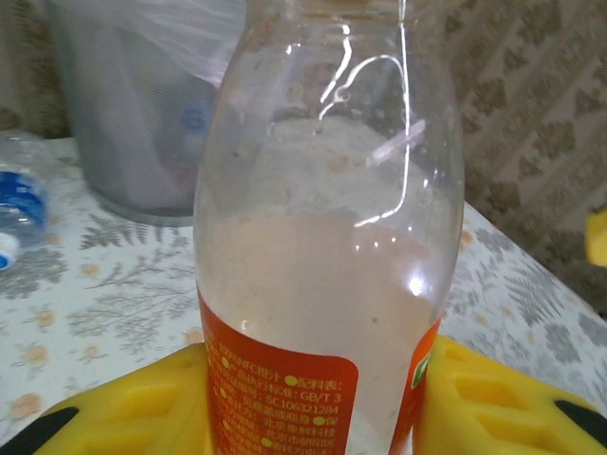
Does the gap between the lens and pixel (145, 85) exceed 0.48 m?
no

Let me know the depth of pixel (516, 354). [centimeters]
Its depth is about 48.3 cm.

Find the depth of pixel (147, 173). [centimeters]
Pixel (147, 173) sits about 39.1 cm away.

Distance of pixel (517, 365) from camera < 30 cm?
no

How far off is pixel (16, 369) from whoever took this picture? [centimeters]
It's 30.5 cm away.

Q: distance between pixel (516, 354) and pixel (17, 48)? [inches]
My estimate is 28.2 in.

